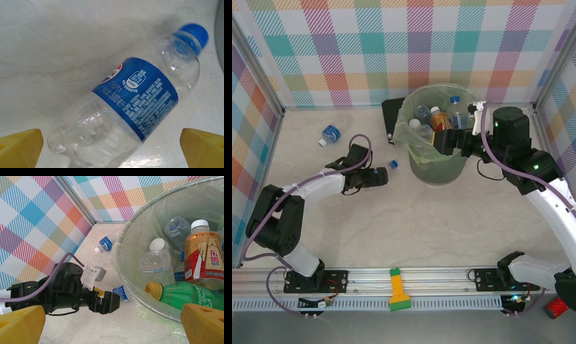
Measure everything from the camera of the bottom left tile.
<question>Would you need to slide right to line up with the orange-labelled bottle at <204, 260>? Yes or no?</question>
<answer>yes</answer>
<question>my fingertips and the green bottle at <189, 297>: how far apart? Use centimetres.</question>
<answer>15 cm</answer>
<question>How far forward, along the gripper's axis, is the orange-labelled bottle at <204, 260> from the tips of the jaws? Use centimetres.</question>
<answer>13 cm</answer>
